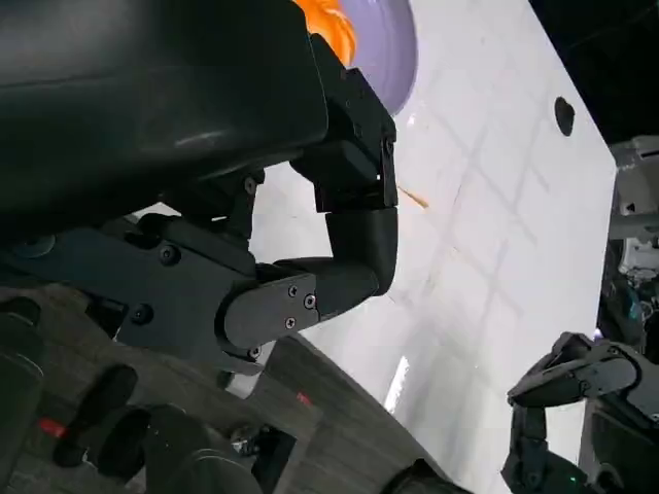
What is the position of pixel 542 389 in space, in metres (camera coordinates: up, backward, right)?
(-0.088, -0.249, 0.128)

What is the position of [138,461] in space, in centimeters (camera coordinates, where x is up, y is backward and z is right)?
(-42.4, -79.5, -38.9)

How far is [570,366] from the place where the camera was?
240mm

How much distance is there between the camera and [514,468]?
262 mm

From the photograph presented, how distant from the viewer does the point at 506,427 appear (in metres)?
0.437

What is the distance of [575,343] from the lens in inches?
10.34

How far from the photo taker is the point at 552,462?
25.8cm

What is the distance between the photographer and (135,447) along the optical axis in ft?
2.597

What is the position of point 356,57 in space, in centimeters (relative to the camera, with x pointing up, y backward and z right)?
(15.5, -32.5, 1.7)

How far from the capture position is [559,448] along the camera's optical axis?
19.61 inches

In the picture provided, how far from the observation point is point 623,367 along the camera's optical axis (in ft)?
0.743

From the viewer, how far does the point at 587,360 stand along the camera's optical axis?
0.774 ft
